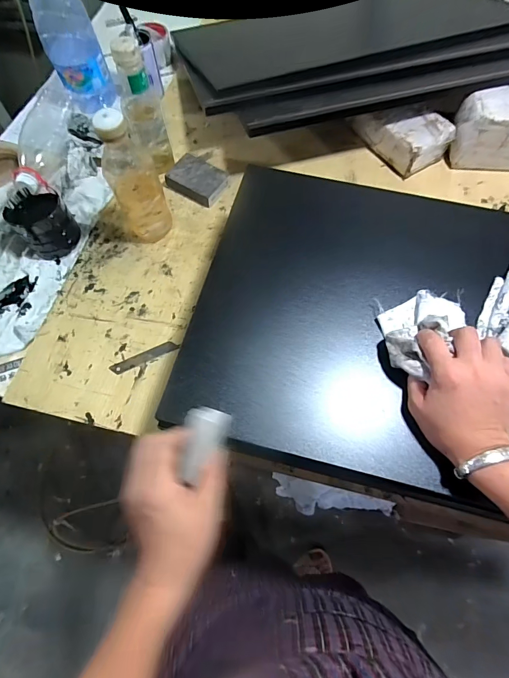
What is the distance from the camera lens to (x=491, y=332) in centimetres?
40.9

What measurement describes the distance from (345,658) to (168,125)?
0.869m

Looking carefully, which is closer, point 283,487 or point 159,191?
point 159,191

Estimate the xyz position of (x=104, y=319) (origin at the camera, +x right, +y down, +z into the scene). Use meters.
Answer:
(-0.235, -0.031, 0.571)

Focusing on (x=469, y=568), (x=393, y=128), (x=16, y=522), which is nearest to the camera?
(x=393, y=128)

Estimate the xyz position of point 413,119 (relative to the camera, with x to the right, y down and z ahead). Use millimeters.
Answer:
(299, -414, 682)

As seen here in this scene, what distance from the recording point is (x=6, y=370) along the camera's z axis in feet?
1.813

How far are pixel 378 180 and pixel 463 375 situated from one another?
0.502m

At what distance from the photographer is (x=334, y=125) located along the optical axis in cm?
73.3

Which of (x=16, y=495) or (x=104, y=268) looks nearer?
(x=104, y=268)

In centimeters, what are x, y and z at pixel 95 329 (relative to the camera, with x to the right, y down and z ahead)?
(-24.6, -1.5, 56.3)

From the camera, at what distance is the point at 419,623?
3.794 ft

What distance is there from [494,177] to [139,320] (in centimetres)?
71.8

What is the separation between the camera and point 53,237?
61.0cm

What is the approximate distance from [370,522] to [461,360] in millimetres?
1118

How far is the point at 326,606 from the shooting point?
379 millimetres

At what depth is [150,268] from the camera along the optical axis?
1.991 ft

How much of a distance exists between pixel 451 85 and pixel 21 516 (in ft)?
5.973

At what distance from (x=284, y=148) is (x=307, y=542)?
120.5 cm

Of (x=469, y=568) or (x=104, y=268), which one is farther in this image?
(x=469, y=568)

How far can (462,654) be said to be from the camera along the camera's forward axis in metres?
1.118

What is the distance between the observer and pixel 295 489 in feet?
3.378

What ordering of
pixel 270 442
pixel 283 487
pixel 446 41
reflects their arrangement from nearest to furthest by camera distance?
pixel 270 442
pixel 446 41
pixel 283 487
